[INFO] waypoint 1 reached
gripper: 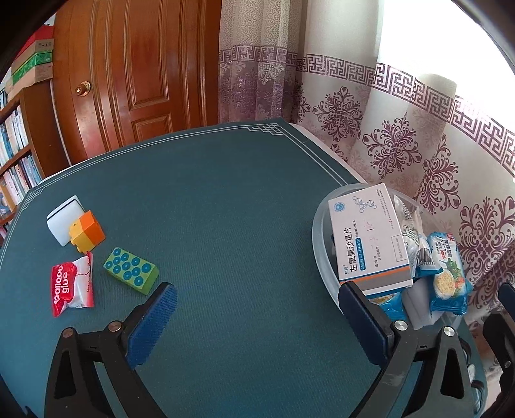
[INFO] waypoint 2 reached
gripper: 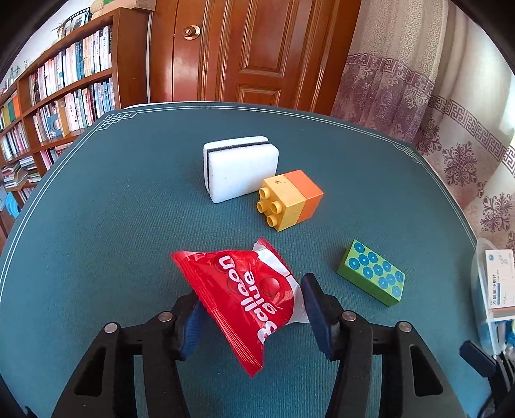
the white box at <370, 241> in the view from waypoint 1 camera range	15.0 cm
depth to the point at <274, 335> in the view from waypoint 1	14.8 cm
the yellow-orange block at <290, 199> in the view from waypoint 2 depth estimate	14.1 cm
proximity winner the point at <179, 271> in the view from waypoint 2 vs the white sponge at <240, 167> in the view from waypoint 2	the point at <179, 271> in the view from waypoint 2
